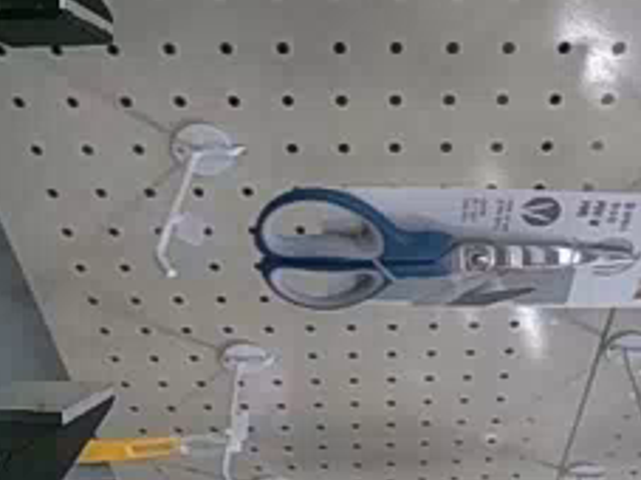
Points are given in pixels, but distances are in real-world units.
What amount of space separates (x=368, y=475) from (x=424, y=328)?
19.3 centimetres

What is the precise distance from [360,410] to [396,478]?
0.105 metres

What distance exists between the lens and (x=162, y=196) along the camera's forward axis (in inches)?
14.79

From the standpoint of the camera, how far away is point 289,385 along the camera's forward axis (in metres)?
0.478

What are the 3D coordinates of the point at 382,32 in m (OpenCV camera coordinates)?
(0.032, -0.105, 0.304)

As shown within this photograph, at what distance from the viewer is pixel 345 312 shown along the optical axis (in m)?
0.427

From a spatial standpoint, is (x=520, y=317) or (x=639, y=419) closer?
(x=520, y=317)

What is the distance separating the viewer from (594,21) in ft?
0.952

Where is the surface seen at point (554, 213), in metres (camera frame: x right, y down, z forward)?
(0.103, -0.012, 0.258)

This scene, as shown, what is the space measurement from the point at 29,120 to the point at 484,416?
0.387m

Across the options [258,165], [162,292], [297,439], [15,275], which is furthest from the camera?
[297,439]

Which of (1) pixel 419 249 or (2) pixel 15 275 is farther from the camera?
(2) pixel 15 275

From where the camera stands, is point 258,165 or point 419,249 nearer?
point 419,249

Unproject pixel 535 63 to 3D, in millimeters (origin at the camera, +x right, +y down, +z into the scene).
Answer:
(112, -92, 306)

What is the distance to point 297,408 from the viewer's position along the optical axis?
495 mm

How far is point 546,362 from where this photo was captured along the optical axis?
450 millimetres

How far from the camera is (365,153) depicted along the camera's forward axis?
347 mm

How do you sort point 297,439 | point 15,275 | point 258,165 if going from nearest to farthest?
point 258,165
point 15,275
point 297,439

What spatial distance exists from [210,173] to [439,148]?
0.433 ft

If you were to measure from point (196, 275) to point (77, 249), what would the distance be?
0.074m

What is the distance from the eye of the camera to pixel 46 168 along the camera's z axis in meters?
0.370

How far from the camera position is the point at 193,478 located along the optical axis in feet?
1.849

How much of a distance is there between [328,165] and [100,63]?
13.1 cm
